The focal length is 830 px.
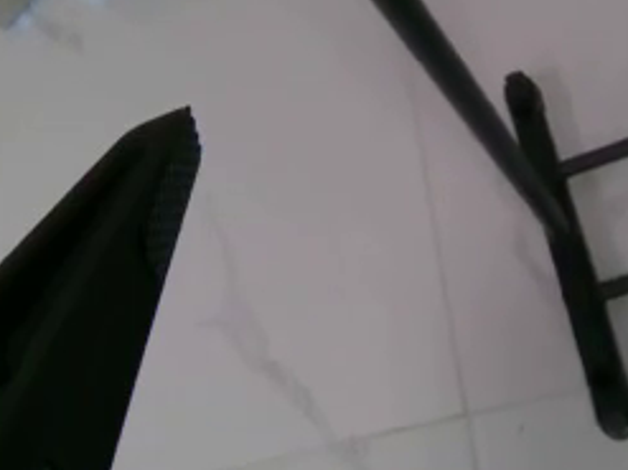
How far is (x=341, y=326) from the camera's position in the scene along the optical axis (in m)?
0.94

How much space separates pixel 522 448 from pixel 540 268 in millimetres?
181

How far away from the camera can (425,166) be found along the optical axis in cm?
95.1

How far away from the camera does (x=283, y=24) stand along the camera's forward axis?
1.12m

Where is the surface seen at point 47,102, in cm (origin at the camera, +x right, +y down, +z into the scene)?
(-38.8, -20.0, 128.5)

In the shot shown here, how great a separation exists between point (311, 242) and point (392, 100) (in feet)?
0.65

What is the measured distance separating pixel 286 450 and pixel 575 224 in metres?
0.39

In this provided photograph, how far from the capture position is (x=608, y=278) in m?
0.81

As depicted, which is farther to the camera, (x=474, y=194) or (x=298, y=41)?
(x=298, y=41)

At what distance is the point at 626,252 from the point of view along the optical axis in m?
0.81

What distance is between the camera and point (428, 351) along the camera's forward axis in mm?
877

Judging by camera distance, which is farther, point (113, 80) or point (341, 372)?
point (113, 80)

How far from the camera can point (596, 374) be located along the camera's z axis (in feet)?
2.48

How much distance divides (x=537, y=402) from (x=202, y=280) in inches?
17.33

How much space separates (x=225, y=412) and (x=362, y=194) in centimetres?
28.9

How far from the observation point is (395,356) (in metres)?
0.89

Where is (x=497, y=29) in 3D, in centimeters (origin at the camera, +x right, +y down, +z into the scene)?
(22.2, -24.8, 96.0)

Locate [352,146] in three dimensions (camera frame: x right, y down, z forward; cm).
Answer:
(5.0, -10.9, 100.7)

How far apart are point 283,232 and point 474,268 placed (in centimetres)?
24.8

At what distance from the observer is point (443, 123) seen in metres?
0.95

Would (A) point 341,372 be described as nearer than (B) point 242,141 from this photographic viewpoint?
Yes
